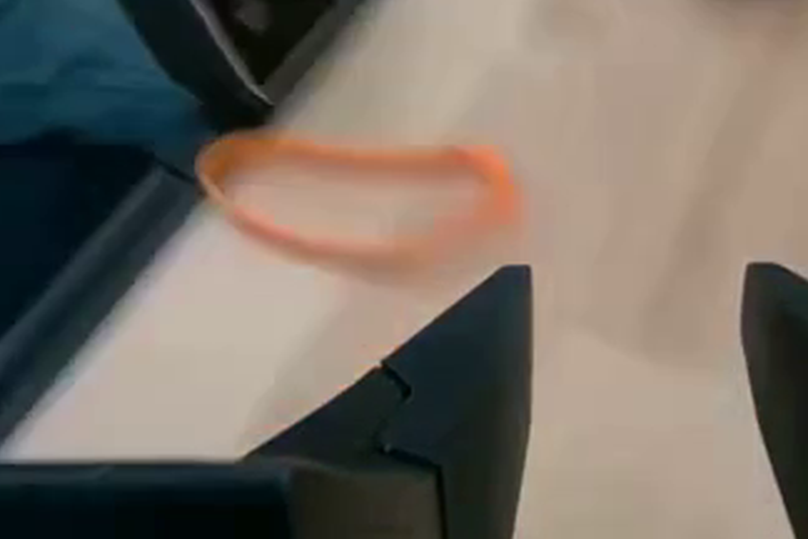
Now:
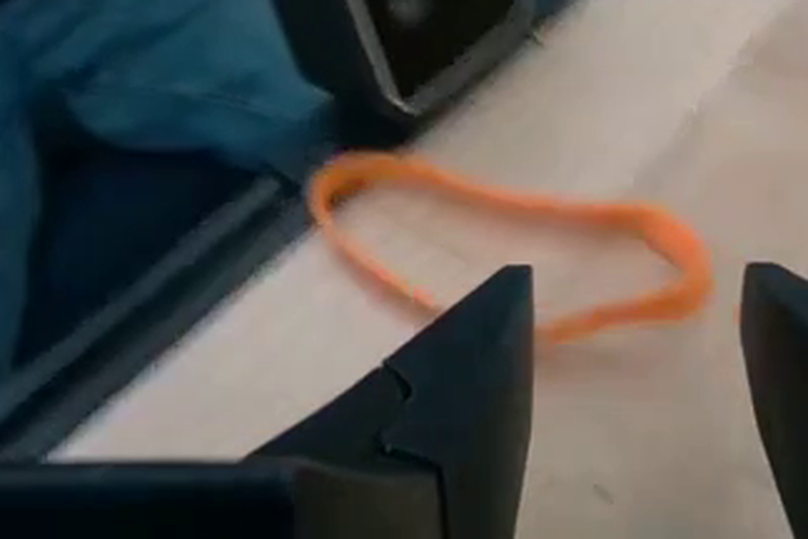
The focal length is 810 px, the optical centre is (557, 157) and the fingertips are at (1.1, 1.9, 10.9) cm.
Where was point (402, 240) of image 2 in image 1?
[282, 200]
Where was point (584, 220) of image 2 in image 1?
[424, 164]
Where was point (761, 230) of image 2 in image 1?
[554, 150]
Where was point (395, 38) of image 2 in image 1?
[248, 44]
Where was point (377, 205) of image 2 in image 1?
[256, 175]
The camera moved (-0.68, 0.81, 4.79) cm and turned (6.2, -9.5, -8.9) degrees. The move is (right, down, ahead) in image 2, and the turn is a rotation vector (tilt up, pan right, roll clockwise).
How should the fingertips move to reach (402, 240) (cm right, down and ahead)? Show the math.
In image 1: (282, 200)
Lens distortion: small
Without the rotation = (282, 200) rotated by (-6.2, 9.5, 8.9) degrees = (413, 253)
Shift in y = 253 − 240 = 13 px
Pixels from centre = 253 − 157 = 96 px
Depth = (focal length × move down − pixels from centre × move ahead) ÷ shift = (810 × 0.81 − 96 × 4.79) ÷ 13 = (656.1 − 459.84) ÷ 13 = 196.26 ÷ 13 = 15.1 cm
Right of the camera = (x − centre x) × depth ÷ focal length = (402 − 557) × 15.1 ÷ 810 = -2.9 cm
Down from the camera = (y − centre y) × depth ÷ focal length = (240 − 157) × 15.1 ÷ 810 = 1.5 cm
From the fingertips = (right, down, depth) − fingertips = (-2.9, 1.5, 15.1) − (1.1, 1.9, 10.9) = (-4.0, -0.4, 4.2) cm
Between the fingers? no
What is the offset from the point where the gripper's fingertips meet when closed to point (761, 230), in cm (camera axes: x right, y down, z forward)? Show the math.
In image 1: (554, 150)
Lens distortion: small
Without the rotation = (554, 150) rotated by (-6.2, 9.5, 8.9) degrees = (684, 248)
Shift in x = 684 − 761 = -77 px
Pixels from centre = 684 − 557 = 127 px
Depth = (focal length × move right − pixels from centre × move ahead) ÷ shift = (810 × (-0.68) − 127 × 4.79) ÷ (-77) = (-550.8 − 608.33) ÷ (-77) = -1159.13 ÷ (-77) = 15.1 cm
Right of the camera = (x − centre x) × depth ÷ focal length = (761 − 557) × 15.1 ÷ 810 = 3.8 cm
Down from the camera = (y − centre y) × depth ÷ focal length = (230 − 157) × 15.1 ÷ 810 = 1.4 cm
From the fingertips = (right, down, depth) − fingertips = (3.8, 1.4, 15.1) − (1.1, 1.9, 10.9) = (2.7, -0.5, 4.2) cm
Between the fingers? no
